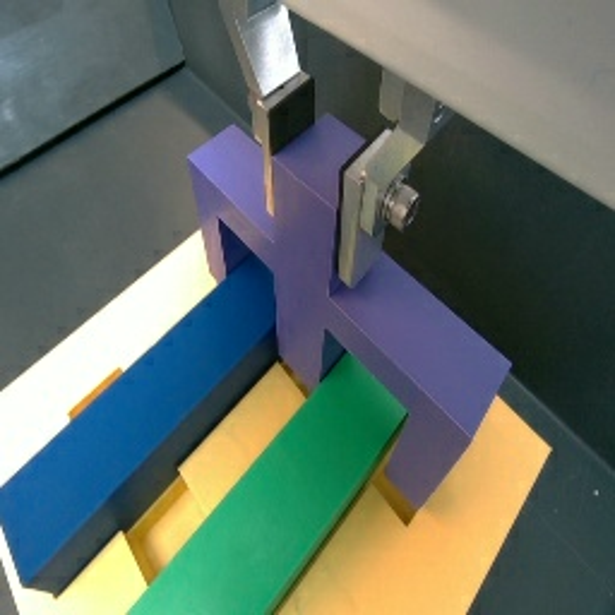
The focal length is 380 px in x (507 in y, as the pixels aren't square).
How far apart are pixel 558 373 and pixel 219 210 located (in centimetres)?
23.6

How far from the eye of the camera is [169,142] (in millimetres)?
391

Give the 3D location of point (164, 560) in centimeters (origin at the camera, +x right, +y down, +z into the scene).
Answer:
(-7.2, 10.1, 19.8)

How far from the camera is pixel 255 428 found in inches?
8.00

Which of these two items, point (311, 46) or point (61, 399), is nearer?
point (61, 399)

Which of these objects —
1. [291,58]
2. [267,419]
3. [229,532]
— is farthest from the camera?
[267,419]

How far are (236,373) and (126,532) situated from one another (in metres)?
0.082

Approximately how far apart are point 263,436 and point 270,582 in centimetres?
6.1

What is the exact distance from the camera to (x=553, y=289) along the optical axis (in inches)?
9.42

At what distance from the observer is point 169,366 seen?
0.190 meters

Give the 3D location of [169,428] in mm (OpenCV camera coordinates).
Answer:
(-62, 43, 176)

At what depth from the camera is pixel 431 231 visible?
0.962ft

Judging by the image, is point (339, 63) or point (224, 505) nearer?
point (224, 505)

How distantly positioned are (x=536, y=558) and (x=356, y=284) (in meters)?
0.186

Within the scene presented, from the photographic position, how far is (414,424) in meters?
0.144

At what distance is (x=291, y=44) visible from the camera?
129 mm

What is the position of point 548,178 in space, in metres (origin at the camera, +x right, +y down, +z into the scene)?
(0.148, -0.057, 0.221)

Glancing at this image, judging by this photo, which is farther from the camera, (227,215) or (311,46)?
(311,46)

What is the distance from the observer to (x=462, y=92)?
0.229 ft

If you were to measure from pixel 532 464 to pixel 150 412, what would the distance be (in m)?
0.196

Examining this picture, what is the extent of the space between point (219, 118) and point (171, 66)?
0.308 ft

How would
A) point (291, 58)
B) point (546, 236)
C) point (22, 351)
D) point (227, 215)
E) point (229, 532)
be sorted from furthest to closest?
point (22, 351), point (546, 236), point (227, 215), point (229, 532), point (291, 58)

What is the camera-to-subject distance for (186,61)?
45.1 centimetres
